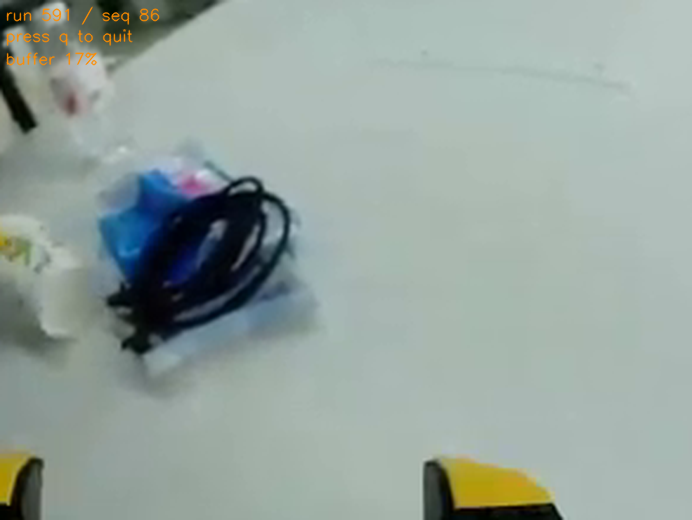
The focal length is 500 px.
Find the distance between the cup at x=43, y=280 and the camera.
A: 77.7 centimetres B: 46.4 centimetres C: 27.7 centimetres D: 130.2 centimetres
C: 27.7 centimetres
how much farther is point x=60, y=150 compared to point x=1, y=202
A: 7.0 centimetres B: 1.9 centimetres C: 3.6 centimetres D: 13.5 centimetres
A: 7.0 centimetres
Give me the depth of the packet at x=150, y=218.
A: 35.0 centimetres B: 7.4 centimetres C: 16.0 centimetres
A: 35.0 centimetres
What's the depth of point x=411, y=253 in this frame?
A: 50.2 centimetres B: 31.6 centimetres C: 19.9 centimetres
B: 31.6 centimetres
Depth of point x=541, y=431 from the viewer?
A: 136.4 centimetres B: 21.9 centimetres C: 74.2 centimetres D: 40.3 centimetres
B: 21.9 centimetres
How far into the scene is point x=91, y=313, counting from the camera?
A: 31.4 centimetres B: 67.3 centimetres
A: 31.4 centimetres
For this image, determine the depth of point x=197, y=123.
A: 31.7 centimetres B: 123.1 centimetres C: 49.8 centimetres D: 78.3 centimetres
C: 49.8 centimetres
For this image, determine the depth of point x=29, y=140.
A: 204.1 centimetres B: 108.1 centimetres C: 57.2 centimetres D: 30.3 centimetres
C: 57.2 centimetres
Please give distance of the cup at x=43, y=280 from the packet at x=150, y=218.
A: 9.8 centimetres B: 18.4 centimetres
A: 9.8 centimetres
